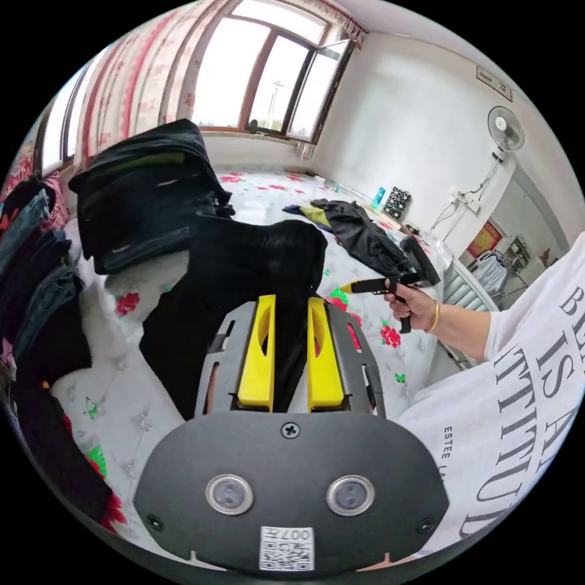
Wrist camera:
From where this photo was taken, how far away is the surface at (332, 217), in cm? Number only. 100.2
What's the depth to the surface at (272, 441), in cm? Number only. 4.2
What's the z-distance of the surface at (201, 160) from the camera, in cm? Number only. 33.8
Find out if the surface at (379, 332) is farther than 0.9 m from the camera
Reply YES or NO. NO.
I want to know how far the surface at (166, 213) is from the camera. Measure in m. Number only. 0.371
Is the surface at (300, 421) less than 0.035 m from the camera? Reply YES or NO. NO.
